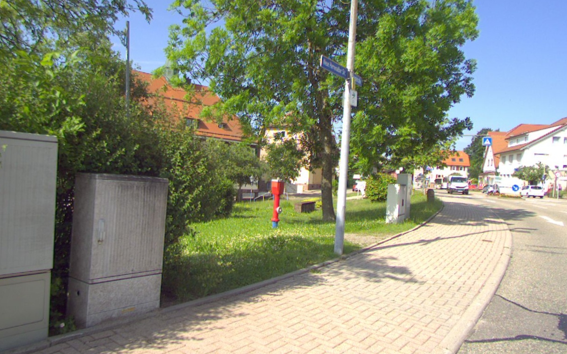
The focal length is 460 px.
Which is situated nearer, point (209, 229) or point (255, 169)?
point (209, 229)

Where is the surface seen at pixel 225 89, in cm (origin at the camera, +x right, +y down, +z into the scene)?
(-172, -247, 1345)

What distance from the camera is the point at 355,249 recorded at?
832cm

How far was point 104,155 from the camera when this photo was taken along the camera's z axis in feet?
13.0

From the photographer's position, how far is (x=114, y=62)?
4.80 meters

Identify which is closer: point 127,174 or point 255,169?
point 127,174

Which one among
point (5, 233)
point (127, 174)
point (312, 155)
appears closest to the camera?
point (5, 233)

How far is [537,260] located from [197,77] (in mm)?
9696

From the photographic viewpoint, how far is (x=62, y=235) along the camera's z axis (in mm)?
3958

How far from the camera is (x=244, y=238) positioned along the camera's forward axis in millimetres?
9004

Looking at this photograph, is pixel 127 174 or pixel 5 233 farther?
pixel 127 174

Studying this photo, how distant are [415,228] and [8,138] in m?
10.7

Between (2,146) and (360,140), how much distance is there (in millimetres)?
10113

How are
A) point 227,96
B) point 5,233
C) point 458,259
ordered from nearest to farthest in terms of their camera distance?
1. point 5,233
2. point 458,259
3. point 227,96

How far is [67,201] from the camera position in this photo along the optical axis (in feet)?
12.9

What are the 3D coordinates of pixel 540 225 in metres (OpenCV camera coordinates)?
(8.15, 1.48, 15.94)

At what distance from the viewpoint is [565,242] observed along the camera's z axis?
11557 millimetres

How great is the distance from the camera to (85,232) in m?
3.64

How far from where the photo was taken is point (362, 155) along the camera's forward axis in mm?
12501

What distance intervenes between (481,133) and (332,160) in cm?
3777

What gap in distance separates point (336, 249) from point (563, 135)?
7568 cm

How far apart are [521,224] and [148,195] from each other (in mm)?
15032

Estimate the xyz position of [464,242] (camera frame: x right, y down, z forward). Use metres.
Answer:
(3.82, 1.35, 10.48)
